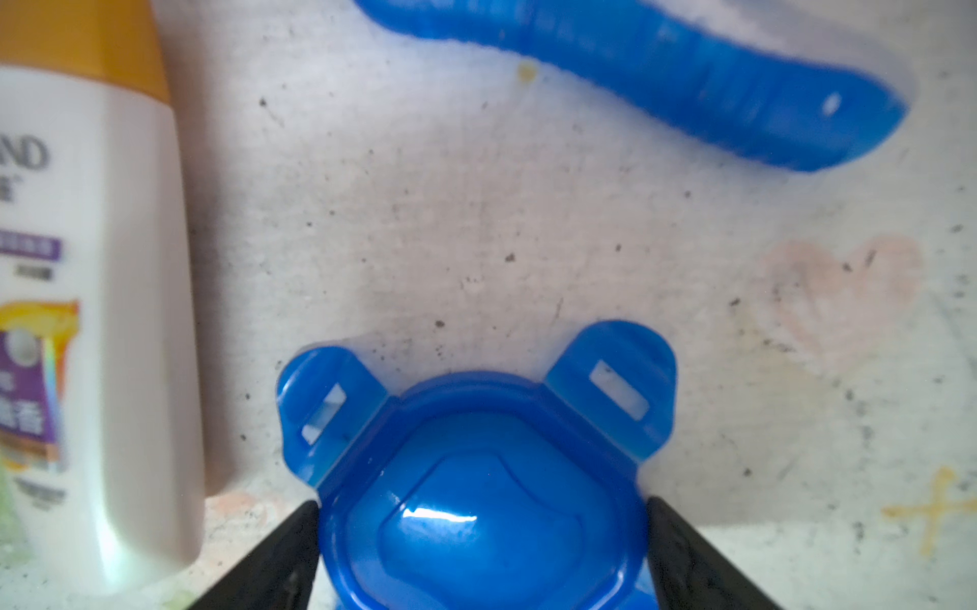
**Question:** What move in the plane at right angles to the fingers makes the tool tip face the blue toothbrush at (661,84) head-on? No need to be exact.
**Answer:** right: 1 in, then up: 4 in

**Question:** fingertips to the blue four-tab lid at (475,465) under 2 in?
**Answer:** yes

